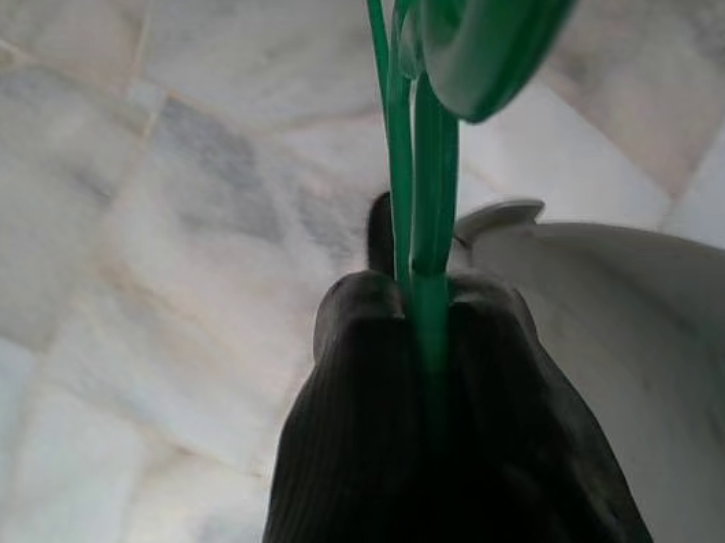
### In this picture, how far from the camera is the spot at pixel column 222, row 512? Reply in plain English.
The spot at pixel column 222, row 512 sits about 67.4 cm away.

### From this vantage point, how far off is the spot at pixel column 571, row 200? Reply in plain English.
61.1 cm, roughly.

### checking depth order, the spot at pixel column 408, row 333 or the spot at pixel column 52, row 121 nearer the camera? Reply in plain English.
The spot at pixel column 408, row 333.

